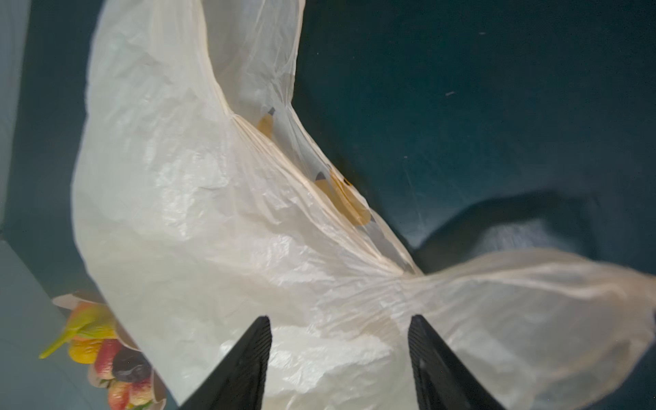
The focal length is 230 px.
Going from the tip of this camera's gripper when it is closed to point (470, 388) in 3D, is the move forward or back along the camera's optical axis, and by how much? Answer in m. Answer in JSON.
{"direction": "back", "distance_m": 0.033}

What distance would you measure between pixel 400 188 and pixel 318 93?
0.100 meters

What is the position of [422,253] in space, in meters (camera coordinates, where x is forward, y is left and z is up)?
(0.195, -0.079, -0.040)

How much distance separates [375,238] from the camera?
0.659 ft

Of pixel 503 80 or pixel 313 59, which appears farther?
pixel 313 59

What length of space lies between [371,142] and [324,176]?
0.158ft

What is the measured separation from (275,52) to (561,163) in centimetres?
22.1

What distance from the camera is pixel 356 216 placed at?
20.2 centimetres

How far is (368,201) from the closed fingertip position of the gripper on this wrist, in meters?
0.122

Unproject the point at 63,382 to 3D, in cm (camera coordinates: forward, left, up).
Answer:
(62.2, 72.2, -45.5)

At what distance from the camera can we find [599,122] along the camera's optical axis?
13.4 centimetres

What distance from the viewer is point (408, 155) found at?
17.8cm

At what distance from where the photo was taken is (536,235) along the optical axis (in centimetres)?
15.9

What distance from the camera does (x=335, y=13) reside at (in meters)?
0.173

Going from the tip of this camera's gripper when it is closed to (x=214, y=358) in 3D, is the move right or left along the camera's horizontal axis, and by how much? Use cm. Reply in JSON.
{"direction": "left", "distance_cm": 12.3}

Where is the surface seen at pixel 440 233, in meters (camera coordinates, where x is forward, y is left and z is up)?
(0.184, -0.089, -0.023)

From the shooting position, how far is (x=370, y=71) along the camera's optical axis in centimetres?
17.3

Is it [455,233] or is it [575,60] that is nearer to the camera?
[575,60]

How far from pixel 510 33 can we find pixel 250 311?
0.281 meters

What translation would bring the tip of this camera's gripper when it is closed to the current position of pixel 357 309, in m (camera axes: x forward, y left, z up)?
(0.109, -0.020, -0.037)

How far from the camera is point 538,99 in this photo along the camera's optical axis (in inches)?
5.56

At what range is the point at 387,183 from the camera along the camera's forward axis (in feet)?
0.625

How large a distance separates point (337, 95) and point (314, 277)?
0.481 feet

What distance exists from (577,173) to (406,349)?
0.566 ft
